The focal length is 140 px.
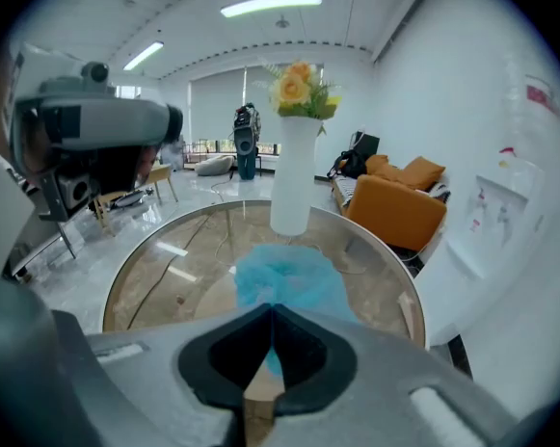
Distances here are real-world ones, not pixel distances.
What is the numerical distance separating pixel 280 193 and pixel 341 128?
3376mm

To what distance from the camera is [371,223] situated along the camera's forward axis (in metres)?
0.92

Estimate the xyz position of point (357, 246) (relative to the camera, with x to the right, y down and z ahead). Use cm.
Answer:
(21.0, 6.0, 37.0)

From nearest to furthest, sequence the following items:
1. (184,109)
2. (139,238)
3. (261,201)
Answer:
(261,201), (139,238), (184,109)

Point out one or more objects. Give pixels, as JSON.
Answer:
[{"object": "crumpled blue trash", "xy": [287, 272]}]

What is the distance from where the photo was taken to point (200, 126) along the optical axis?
11.028ft

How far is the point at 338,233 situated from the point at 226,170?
329.0 centimetres

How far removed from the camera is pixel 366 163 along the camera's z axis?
197.9cm

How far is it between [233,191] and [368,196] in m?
1.82

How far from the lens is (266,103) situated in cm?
291.3

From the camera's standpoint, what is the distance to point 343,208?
3.388ft

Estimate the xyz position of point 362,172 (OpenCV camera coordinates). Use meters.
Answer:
(1.044, -0.643, 1.669)

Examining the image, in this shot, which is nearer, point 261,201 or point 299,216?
point 299,216

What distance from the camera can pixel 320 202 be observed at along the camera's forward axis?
2.01 meters

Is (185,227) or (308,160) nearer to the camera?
(308,160)

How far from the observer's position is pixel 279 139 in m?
3.31

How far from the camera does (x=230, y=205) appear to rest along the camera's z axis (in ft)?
1.59

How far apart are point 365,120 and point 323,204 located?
2.31 meters
